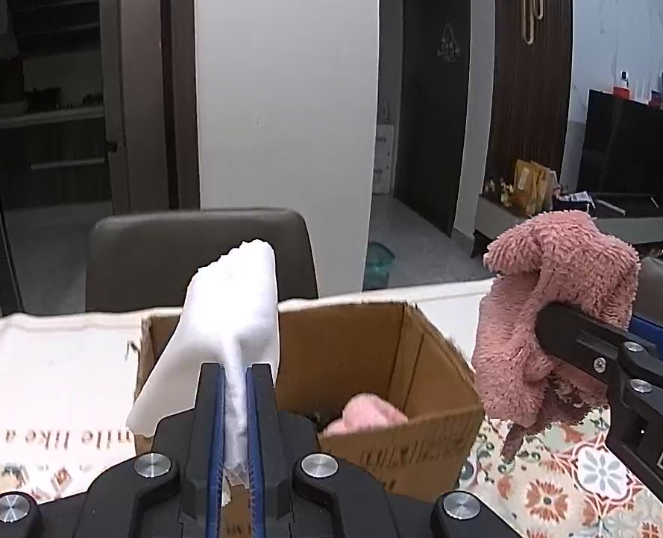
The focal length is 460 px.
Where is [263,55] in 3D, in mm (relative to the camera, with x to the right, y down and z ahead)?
(-185, -653, 1287)

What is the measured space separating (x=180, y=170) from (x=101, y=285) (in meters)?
0.783

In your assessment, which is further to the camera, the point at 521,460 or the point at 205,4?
the point at 205,4

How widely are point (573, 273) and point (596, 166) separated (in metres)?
3.194

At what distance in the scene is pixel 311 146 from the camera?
1.460 m

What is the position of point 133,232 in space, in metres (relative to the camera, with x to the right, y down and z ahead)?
(-0.314, -0.058, 0.681)

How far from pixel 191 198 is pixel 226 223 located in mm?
751

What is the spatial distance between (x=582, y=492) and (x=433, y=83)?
3.190m

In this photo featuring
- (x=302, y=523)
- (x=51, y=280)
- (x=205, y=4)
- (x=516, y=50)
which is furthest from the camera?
(x=516, y=50)

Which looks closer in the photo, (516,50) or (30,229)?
(516,50)

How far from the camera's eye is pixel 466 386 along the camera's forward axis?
320mm

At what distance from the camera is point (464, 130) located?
282.0 centimetres

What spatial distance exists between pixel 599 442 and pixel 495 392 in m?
0.422

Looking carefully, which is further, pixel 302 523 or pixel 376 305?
pixel 376 305

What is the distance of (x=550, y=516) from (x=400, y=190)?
354.4 cm

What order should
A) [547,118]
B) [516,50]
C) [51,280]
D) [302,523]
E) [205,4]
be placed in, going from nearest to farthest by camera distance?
[302,523], [205,4], [51,280], [516,50], [547,118]

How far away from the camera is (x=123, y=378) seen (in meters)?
0.496

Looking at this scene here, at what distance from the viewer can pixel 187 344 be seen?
12.9cm

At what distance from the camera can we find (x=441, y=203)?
3.208 meters

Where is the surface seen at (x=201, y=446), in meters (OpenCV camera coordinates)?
(-0.024, 0.034, 0.081)

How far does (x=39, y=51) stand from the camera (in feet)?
8.919

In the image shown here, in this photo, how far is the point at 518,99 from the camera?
8.159ft

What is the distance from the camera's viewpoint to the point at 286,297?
75.6cm
